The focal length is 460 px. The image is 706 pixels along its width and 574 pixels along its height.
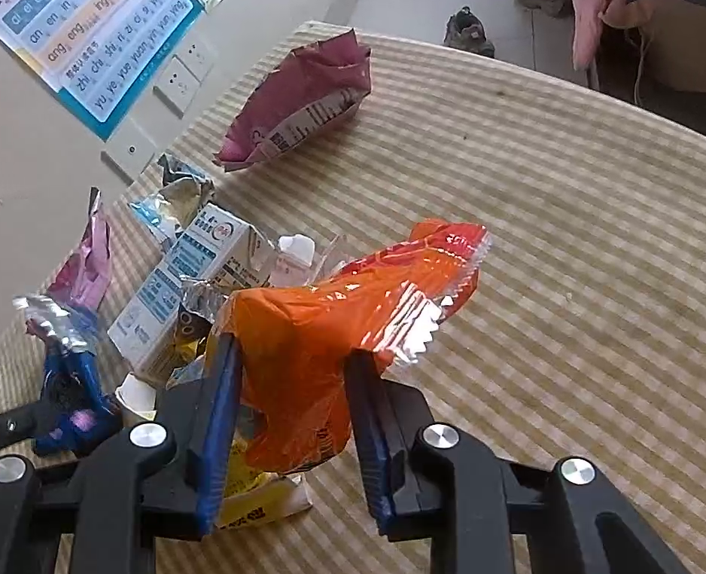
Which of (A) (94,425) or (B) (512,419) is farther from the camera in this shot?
(A) (94,425)

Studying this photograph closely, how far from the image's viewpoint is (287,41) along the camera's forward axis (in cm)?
44.0

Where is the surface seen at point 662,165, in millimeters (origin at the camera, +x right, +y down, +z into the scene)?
(171, -59, 204)

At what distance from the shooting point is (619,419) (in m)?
0.166

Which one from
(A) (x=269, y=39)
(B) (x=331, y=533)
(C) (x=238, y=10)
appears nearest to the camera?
(B) (x=331, y=533)

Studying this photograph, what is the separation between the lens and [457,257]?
13.8cm

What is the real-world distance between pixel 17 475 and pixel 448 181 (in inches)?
9.90

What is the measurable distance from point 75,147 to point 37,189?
100 mm

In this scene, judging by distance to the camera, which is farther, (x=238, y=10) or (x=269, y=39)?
(x=269, y=39)

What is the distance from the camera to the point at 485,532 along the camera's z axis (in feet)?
0.191

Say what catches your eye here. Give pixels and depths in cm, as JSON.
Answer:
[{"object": "orange packet", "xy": [351, 324], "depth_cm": 11.8}]

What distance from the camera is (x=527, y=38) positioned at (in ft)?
3.067

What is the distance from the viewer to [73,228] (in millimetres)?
647

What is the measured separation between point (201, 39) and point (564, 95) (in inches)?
32.80

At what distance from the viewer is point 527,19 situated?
96.9cm

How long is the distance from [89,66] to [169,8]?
0.236 m

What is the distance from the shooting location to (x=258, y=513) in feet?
0.630

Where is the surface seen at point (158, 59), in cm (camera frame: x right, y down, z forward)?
(-36.4, -43.1, 74.7)
